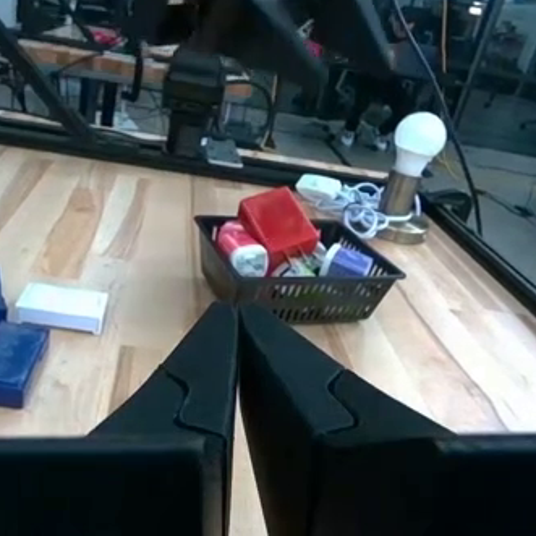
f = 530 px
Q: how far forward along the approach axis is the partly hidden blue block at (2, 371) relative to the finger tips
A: Around 166 millimetres forward.
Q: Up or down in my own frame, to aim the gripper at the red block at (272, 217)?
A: To aim directly at the red block at (272, 217), the end effector must shift, in its own frame, down.
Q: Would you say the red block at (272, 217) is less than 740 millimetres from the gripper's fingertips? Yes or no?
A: Yes.
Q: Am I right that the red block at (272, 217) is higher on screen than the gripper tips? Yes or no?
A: Yes.
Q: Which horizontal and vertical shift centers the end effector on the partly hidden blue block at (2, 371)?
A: Slide 125 millimetres to the left and 122 millimetres down.
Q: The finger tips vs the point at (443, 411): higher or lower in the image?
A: In the image, the finger tips appear higher than the point at (443, 411).
